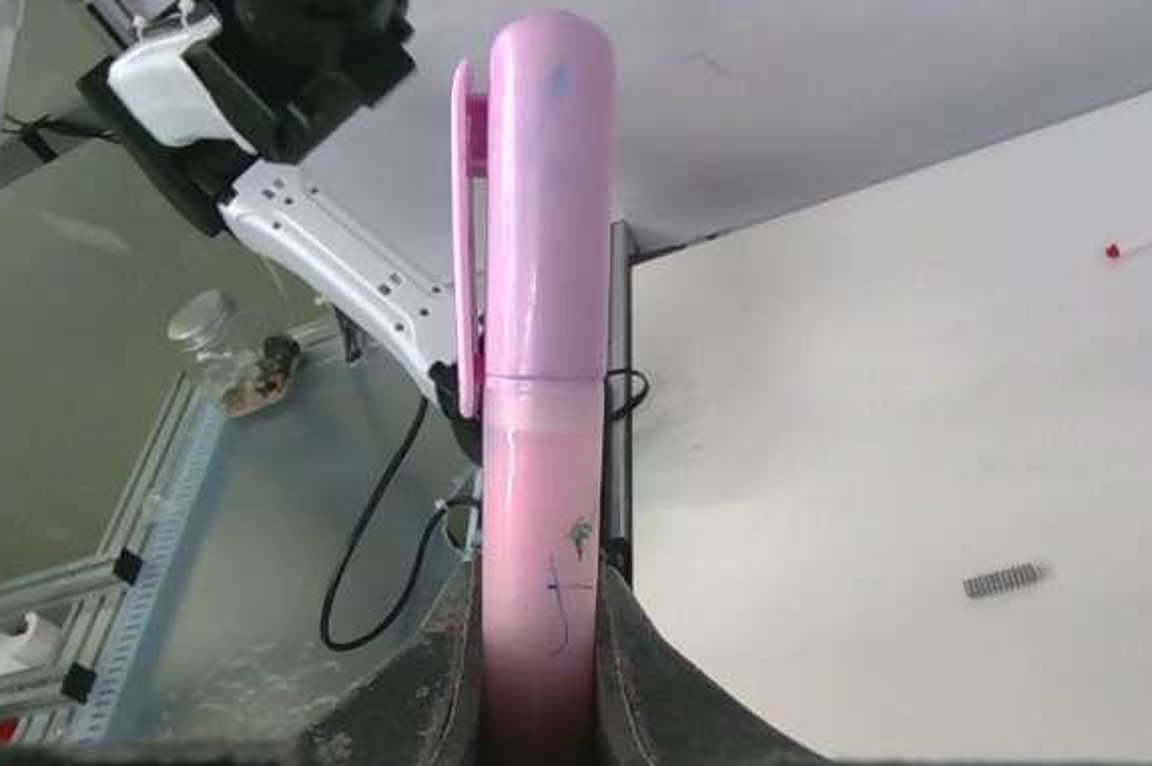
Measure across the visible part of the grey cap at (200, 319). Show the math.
True size ≈ 6.9 cm
Opposite edges: (176, 344), (226, 295)
Apparent size = √((226 - 176)² + (344 - 295)²) = 70 px
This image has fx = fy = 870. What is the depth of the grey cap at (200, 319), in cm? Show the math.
Depth = focal length · true size / apparent size = 870 · 6.9 / 70 = 85.8 cm
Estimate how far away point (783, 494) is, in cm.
56.1
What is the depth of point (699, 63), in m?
0.706
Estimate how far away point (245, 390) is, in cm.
90.2
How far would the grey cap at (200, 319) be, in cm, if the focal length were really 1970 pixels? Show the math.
Depth = focal length · true size / apparent size = 1970 · 6.9 / 70 = 194.2 cm
